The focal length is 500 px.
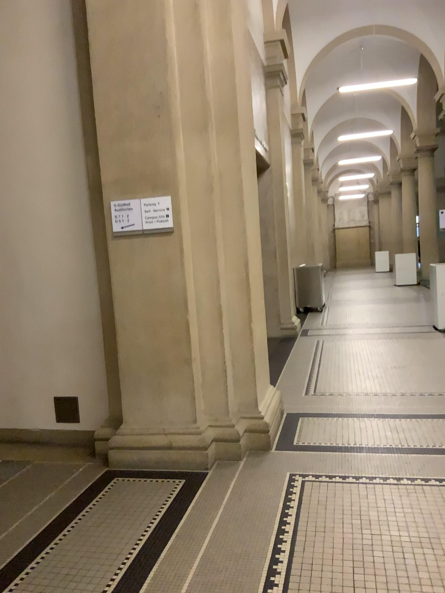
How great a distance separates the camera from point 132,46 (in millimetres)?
3199

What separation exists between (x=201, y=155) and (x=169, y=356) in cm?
138

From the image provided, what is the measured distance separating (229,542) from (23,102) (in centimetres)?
333

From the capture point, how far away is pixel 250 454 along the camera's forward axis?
343 centimetres

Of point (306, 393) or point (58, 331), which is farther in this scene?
point (306, 393)

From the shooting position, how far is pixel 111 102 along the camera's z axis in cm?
328

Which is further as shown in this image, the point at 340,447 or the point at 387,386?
the point at 387,386

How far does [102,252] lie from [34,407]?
140 centimetres

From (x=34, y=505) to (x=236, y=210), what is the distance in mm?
2264

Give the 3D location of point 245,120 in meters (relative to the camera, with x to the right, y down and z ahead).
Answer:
(0.16, -1.22, 3.48)

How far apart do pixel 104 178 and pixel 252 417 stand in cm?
198

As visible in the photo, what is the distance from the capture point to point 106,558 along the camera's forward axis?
7.72ft

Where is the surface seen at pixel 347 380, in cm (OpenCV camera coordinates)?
(124, 85, 498)

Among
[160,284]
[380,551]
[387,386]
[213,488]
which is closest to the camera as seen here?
[380,551]

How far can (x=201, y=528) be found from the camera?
2.56 m

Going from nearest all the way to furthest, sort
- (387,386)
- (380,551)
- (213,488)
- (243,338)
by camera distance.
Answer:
(380,551), (213,488), (243,338), (387,386)

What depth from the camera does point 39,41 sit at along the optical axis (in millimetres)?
3645

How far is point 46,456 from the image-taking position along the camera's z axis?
375cm

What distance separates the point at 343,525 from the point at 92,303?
7.65 ft

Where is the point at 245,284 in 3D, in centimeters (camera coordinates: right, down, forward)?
(16, -7, 360)

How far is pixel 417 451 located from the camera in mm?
3293

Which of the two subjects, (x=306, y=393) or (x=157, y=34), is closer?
(x=157, y=34)

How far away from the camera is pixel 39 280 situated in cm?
385
